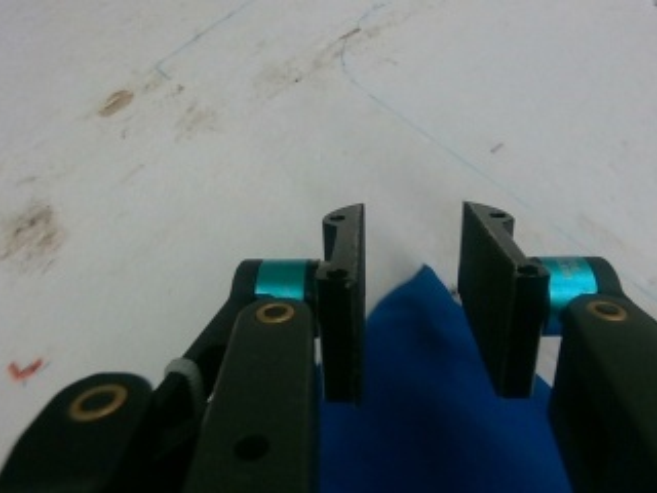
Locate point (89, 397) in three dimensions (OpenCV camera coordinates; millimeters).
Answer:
(-30, 19, 60)

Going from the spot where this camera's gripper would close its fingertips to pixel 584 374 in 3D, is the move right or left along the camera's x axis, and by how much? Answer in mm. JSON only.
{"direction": "right", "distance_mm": 18}

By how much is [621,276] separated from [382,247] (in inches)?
2.82

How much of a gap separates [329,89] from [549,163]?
0.089m

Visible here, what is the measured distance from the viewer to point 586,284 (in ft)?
0.249

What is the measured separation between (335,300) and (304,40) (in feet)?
0.509

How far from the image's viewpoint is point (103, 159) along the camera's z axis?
187 mm

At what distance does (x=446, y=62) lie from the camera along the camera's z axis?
175 mm

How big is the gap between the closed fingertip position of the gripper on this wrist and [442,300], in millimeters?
26

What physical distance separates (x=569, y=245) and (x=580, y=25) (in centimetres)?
10.1

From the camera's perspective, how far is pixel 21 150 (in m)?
0.198

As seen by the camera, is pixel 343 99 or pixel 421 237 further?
pixel 343 99

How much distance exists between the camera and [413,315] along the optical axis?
12.8 centimetres

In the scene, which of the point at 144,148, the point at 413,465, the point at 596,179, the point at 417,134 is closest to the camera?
the point at 413,465

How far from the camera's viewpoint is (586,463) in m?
0.061

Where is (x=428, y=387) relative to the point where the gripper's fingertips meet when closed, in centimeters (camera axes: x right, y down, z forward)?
(0.8, 3.2, 1.0)

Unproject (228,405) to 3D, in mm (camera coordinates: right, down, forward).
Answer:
(-12, 19, 56)

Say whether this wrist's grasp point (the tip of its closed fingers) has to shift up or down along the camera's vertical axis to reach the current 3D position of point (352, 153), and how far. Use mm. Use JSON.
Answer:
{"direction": "up", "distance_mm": 41}

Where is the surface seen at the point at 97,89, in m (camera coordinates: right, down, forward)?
(-0.102, -0.070, 0.207)

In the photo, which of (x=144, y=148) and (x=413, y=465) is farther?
(x=144, y=148)

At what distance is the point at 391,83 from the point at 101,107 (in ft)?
0.410

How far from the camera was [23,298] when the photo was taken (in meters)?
0.163

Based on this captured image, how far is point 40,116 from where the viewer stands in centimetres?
20.6

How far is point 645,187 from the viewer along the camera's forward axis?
13.4cm

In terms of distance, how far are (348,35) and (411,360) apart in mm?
142

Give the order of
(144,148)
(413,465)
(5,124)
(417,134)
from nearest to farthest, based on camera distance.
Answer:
(413,465) → (417,134) → (144,148) → (5,124)

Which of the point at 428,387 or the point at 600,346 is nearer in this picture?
the point at 600,346
